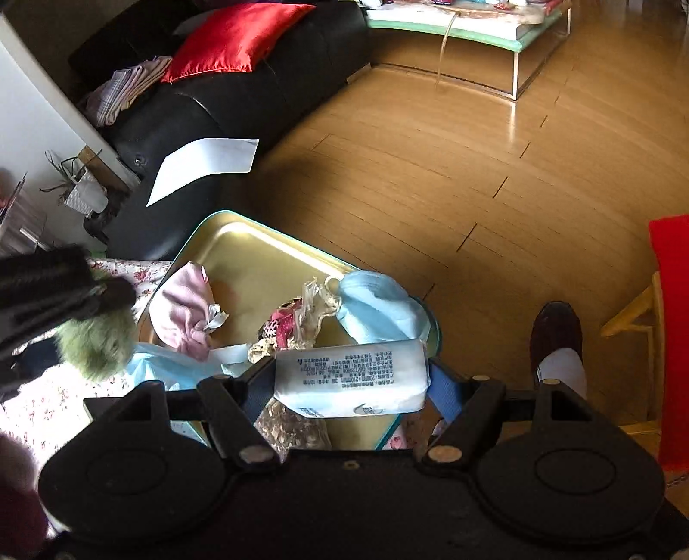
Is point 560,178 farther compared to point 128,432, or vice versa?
point 560,178

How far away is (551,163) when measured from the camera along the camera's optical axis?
2.336ft

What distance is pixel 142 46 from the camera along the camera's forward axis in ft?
3.804

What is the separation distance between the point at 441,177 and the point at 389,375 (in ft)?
2.495

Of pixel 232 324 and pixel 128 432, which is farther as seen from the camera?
pixel 232 324

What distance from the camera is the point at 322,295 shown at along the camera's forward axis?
0.249 m

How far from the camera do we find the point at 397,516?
4.1cm

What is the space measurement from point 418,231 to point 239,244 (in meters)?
0.474

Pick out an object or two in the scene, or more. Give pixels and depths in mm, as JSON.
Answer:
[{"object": "gold tray", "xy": [259, 250], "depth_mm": 338}, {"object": "white tissue pack", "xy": [351, 377], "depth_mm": 118}, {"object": "pink cloth", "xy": [185, 310], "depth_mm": 283}, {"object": "crumpled patterned wrapper", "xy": [297, 323], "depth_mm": 239}, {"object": "green ball", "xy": [94, 345], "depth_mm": 116}, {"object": "light blue cloth", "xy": [379, 306], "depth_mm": 223}]

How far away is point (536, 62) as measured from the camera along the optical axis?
914 mm

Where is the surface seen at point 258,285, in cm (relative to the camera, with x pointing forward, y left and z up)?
(32.0, 9.7, -0.1)

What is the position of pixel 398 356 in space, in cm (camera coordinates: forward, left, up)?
(11.9, -1.7, -2.7)

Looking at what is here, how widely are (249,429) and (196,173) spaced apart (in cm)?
66.0

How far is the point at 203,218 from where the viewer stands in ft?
1.810

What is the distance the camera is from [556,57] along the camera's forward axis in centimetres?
94.5

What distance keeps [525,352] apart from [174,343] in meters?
0.579

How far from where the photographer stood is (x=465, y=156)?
79.0 centimetres

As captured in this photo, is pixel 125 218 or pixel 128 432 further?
pixel 125 218
